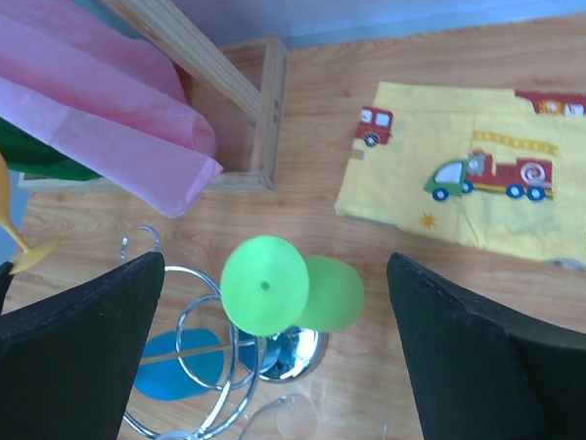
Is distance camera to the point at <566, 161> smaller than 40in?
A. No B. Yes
B. Yes
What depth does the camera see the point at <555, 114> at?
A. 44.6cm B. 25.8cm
A. 44.6cm
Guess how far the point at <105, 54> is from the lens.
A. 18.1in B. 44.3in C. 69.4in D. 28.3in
A. 18.1in
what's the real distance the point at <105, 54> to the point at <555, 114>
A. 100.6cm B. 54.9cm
B. 54.9cm
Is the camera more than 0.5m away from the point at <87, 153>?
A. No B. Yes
A. No
